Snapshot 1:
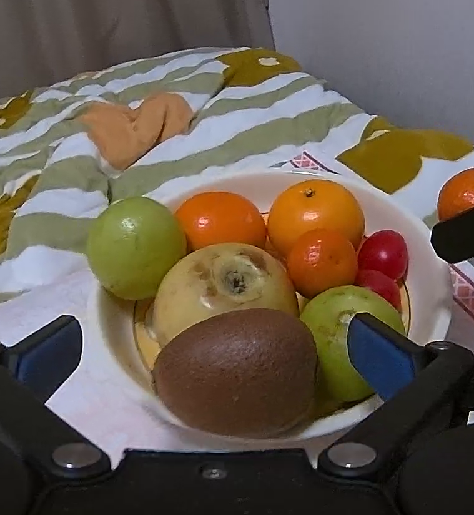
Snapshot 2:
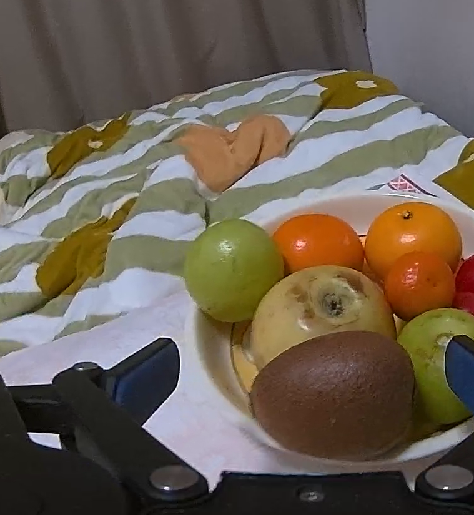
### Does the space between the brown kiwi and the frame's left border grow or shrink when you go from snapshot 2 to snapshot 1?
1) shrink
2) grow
1

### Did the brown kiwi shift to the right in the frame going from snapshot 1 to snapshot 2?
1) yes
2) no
1

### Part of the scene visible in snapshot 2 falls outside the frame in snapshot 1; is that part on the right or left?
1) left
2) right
1

